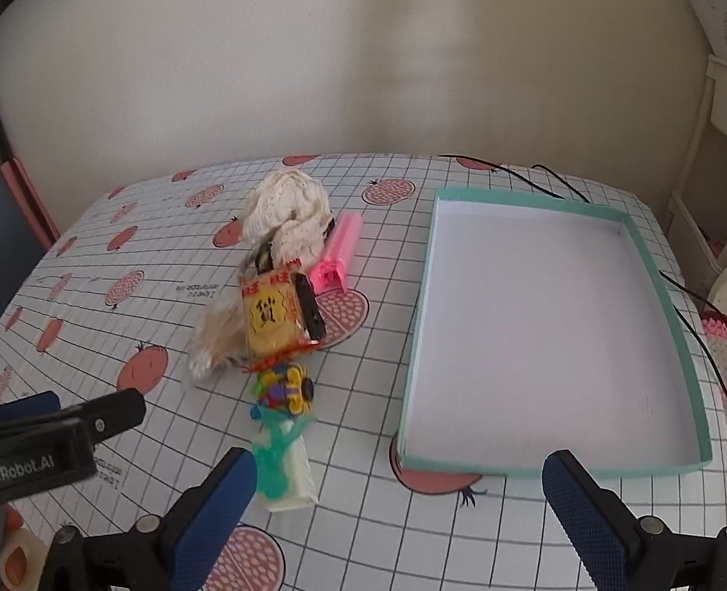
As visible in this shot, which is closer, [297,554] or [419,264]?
[297,554]

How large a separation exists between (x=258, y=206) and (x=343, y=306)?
0.114m

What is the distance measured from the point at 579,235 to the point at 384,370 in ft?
0.881

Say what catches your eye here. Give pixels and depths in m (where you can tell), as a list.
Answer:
- yellow snack packet (270, 317): 0.236 m
- pomegranate-print tablecloth (369, 589): 0.148 m
- teal-rimmed tray (695, 403)
- cream lace cloth (290, 211)

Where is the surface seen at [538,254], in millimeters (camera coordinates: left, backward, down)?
(-174, -315, -46)

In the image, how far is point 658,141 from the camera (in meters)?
0.371

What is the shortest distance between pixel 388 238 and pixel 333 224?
0.063 m

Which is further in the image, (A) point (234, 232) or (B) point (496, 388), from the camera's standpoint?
(A) point (234, 232)

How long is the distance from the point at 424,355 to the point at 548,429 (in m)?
0.107

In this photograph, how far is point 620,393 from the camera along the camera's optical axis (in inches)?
7.95

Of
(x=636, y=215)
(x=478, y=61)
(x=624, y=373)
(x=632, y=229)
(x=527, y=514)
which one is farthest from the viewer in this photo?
(x=478, y=61)

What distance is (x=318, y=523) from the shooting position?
7.14 inches

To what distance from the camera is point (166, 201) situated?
1.873 feet

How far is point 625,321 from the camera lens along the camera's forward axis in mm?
244

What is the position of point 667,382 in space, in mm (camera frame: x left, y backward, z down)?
(-250, -196, 61)

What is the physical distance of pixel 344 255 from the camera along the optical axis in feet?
1.064

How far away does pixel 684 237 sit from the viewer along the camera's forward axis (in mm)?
363

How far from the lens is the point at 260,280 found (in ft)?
0.876
